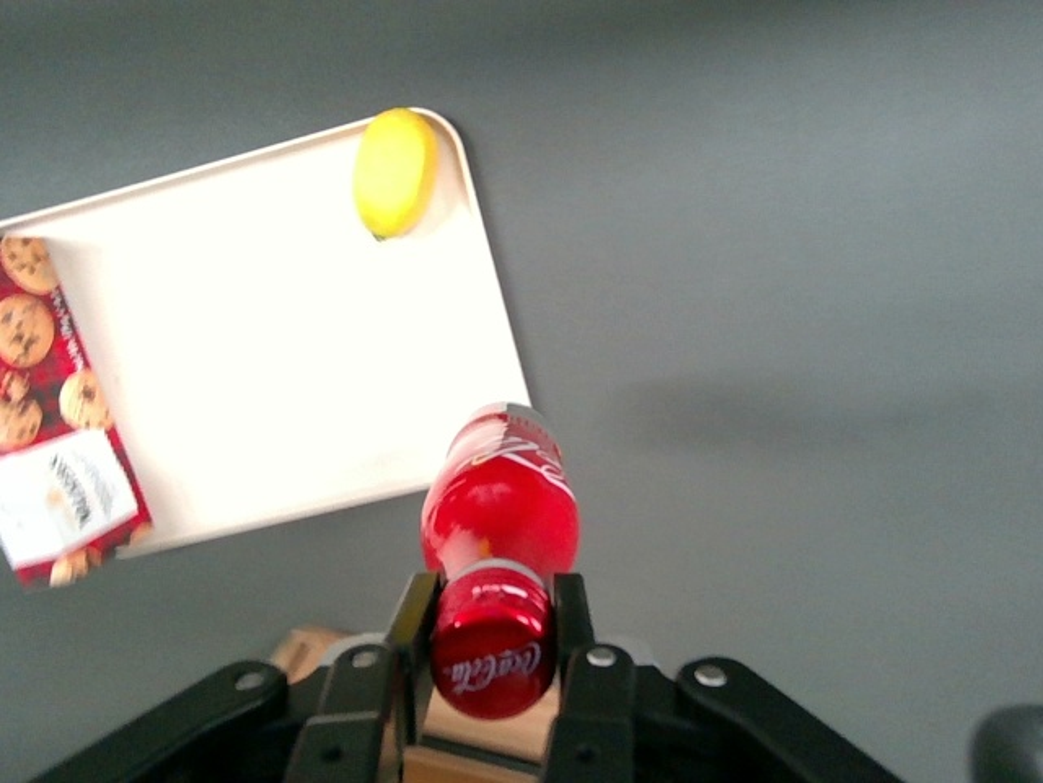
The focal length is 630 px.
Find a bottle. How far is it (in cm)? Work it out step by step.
Location: (501, 514)
Endpoints: (426, 561), (572, 561)
Apparent span = 572 - 426 = 146 px
Physical span ≈ 4.0 cm
Depth = focal length × physical span / apparent span = 630 × 4.0 / 146 = 17.3 cm
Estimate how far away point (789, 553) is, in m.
0.495
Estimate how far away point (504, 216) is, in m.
0.438
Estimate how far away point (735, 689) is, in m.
0.097
